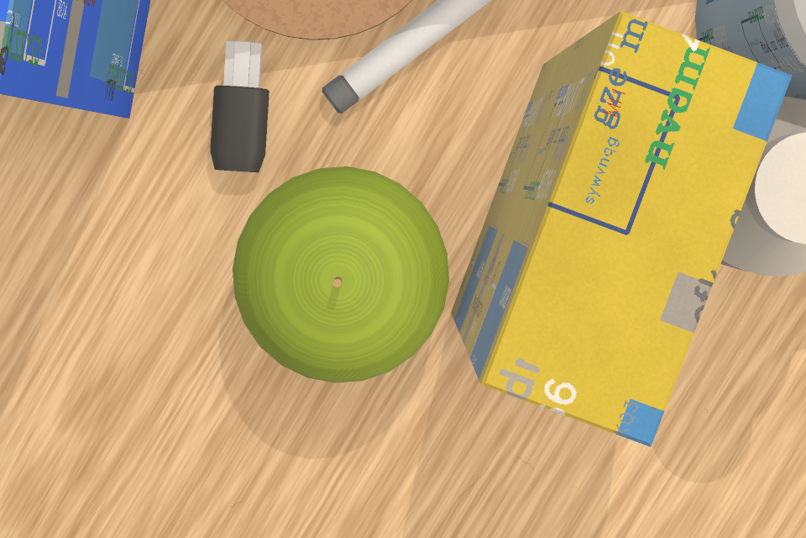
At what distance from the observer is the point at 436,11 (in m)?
0.552

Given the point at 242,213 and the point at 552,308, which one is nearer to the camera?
the point at 552,308

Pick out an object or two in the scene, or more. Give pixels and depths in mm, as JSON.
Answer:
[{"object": "box", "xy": [614, 222], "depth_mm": 375}]

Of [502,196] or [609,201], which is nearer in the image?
[609,201]

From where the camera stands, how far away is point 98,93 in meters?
0.497

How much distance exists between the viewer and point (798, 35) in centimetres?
44.3

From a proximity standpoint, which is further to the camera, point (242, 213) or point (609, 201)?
point (242, 213)

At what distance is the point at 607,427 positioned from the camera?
37.8cm

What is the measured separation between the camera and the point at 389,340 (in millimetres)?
512

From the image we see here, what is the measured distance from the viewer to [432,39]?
0.554 m

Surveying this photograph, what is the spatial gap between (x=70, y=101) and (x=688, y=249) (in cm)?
18.0

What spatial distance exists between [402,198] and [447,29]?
6.9cm

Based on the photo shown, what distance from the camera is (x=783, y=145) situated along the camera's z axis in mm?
445

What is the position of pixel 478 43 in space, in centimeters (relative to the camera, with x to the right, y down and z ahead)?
(2.5, -7.6, 56.2)

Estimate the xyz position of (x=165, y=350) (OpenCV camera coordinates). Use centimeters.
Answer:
(-8.1, 2.8, 56.8)

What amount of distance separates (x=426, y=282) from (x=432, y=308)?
0.033 feet

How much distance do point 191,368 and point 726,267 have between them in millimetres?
186

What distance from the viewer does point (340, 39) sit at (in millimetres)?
562
